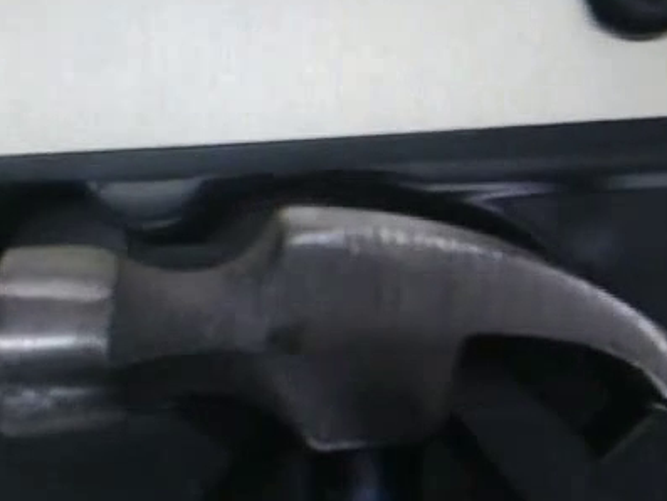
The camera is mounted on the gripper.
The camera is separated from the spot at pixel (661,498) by 6.0 inches.
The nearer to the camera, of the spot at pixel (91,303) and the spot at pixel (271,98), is the spot at pixel (91,303).
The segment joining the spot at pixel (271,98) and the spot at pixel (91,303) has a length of 2.9 inches.
